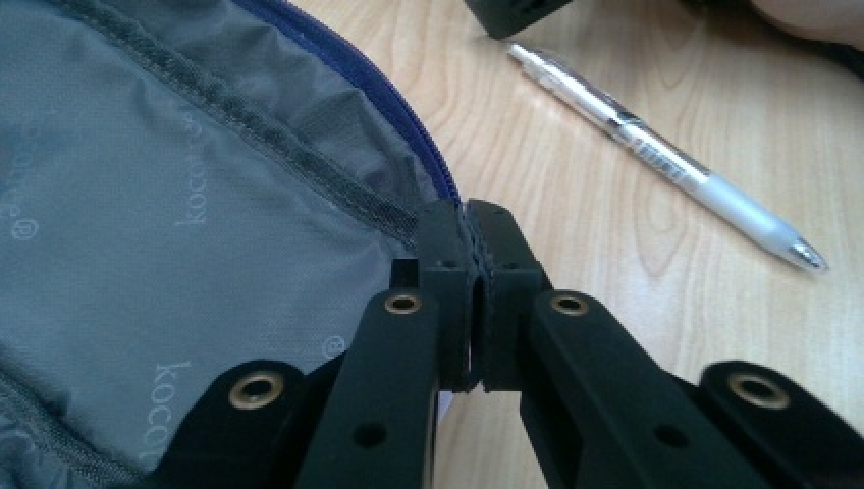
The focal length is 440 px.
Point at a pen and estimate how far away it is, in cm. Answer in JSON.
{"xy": [669, 157], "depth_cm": 17.1}
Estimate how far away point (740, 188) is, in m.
0.182
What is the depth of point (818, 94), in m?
0.213
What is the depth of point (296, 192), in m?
0.150
